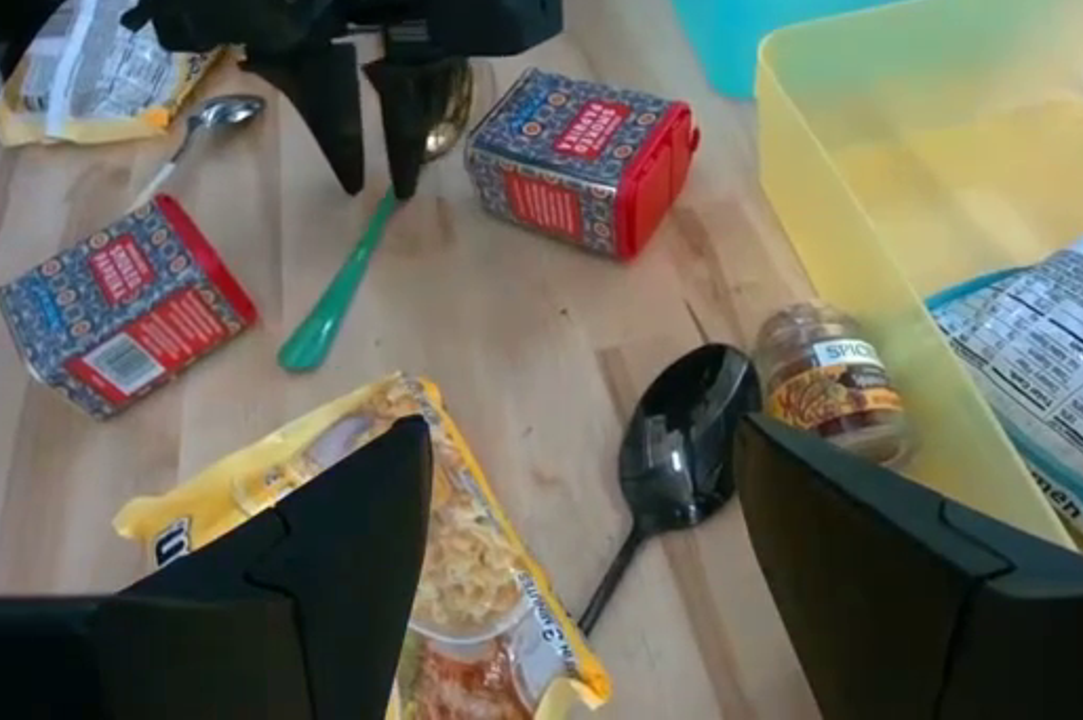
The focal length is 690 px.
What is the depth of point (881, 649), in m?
0.077
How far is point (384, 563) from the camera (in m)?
0.081
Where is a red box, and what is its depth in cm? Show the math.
Pixel: (580, 142)
Edge pixels: (480, 124), (680, 191)
Apparent size = √((680 − 480)² + (191 − 124)²) = 211 px
Physical size ≈ 9.3 cm
Distance = focal length × physical size ÷ apparent size = 690 × 9.3 ÷ 211 = 30.4 cm
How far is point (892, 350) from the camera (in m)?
0.225
